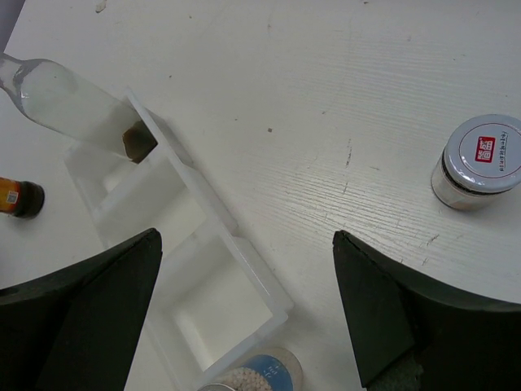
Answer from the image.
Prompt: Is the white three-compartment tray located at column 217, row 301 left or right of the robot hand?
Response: left

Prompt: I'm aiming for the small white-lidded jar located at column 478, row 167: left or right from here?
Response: right

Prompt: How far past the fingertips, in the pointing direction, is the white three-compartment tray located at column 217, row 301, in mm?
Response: 73

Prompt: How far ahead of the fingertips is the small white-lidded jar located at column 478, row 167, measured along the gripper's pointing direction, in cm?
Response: 9.4

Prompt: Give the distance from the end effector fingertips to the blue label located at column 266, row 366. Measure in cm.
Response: 20.7

